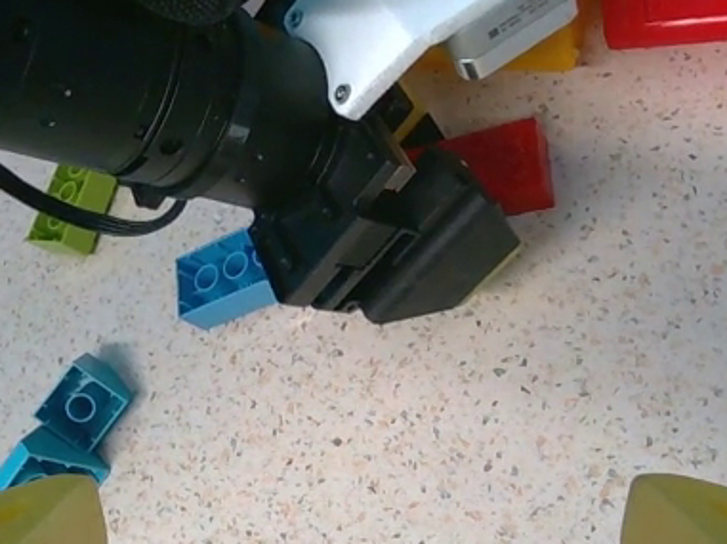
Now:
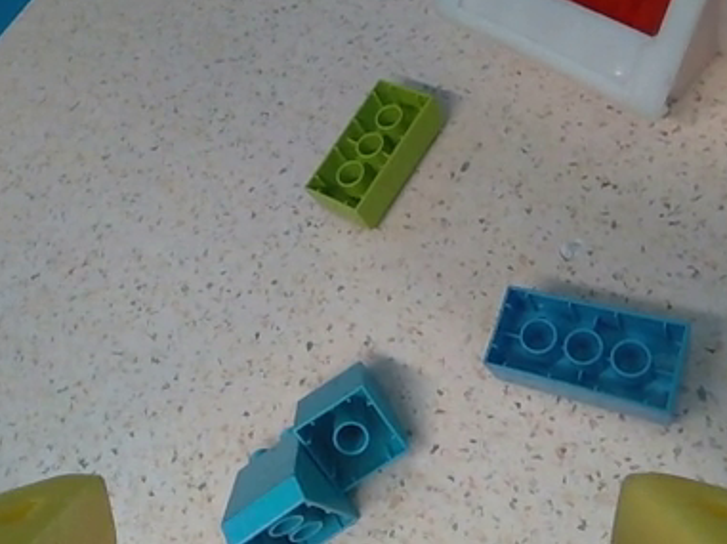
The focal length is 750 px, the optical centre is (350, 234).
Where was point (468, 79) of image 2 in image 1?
hidden
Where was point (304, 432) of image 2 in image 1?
[42, 414]
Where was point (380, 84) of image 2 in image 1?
hidden
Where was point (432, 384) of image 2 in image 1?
[145, 350]
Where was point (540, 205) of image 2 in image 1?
hidden
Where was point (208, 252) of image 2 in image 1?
out of view
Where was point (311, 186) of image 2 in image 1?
[32, 238]
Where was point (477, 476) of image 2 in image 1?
[183, 402]
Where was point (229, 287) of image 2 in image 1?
out of view
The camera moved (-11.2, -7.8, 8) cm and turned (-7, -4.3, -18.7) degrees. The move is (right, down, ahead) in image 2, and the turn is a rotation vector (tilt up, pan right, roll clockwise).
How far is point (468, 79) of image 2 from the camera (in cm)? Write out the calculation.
Match in image 1: hidden, so can't triangulate
Estimated depth ~ 35.8 cm
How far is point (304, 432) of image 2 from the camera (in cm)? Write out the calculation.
Match in image 1: (42, 414)
Lens distortion: small
With the camera's turn undone = (42, 414) rotated by (7, 4.3, 18.7) degrees = (84, 223)
Disparity in x = 84 - 304 = -220 px
Pixels from centre = 84 - 350 = -266 px
Depth = (focal length * move right - pixels from centre * move ahead) / disparity = (750 * (-11.2) - (-266) * 8) / (-220) = (-8400 - (-2128)) / (-220) = -6272 / (-220) = 28.5 cm
